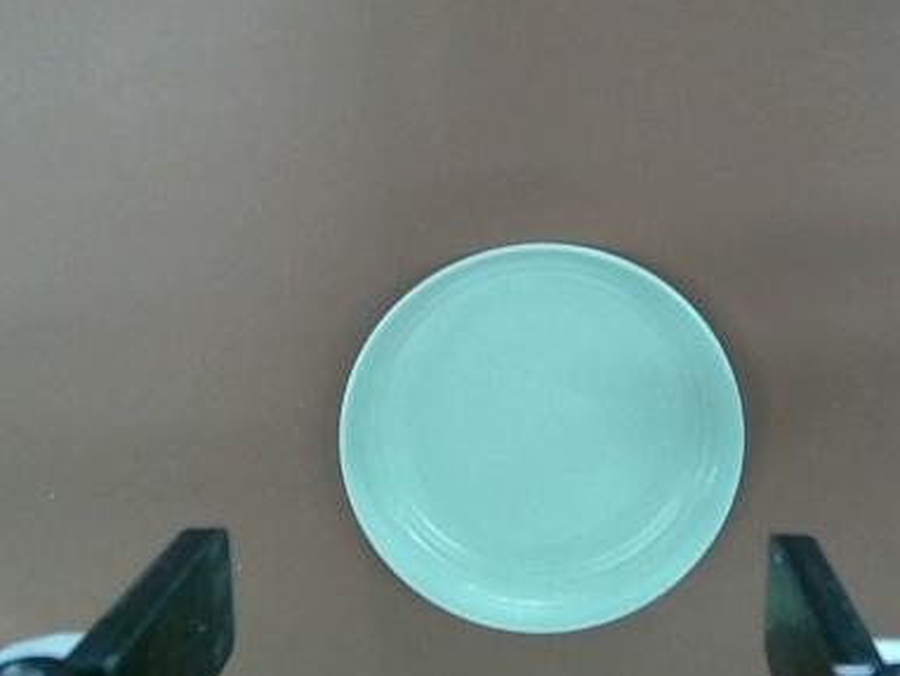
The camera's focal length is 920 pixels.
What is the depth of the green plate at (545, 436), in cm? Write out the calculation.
True size ≈ 20.0 cm
Edge pixels: (342, 439), (743, 439)
Size in the image = 743 - 342 = 401 px
Depth = focal length * true size / size in the image = 920 * 20.0 / 401 = 45.9 cm
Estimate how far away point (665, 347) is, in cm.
46.4
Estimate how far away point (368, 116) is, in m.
0.454
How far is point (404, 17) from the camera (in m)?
0.449
